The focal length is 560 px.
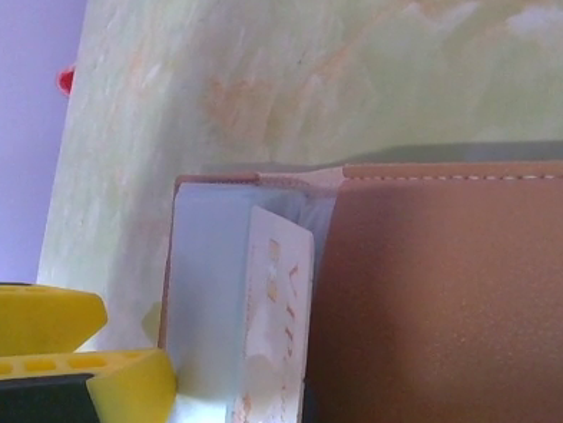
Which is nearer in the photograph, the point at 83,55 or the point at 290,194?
the point at 290,194

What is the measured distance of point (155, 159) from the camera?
0.260m

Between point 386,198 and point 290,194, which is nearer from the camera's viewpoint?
point 386,198

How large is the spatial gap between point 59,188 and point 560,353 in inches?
19.74

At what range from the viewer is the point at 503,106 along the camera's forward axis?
0.092 meters

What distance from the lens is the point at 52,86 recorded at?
61.3cm

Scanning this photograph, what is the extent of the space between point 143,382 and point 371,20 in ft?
0.360

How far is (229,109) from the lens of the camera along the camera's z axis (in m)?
0.194

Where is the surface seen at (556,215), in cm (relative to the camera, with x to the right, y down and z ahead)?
(3.8, 0.1, 7.7)

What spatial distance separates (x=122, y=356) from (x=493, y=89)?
11.8 centimetres

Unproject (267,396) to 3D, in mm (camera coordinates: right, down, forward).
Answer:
(-3, 37, 108)

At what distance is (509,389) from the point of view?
0.077 meters

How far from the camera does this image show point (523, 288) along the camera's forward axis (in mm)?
78

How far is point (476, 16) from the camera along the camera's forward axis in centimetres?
10.2

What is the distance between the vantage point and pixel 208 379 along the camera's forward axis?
0.150 metres

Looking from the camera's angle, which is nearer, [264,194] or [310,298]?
[310,298]

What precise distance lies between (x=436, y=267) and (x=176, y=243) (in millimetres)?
105

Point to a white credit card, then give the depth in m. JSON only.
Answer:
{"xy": [274, 327], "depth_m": 0.109}
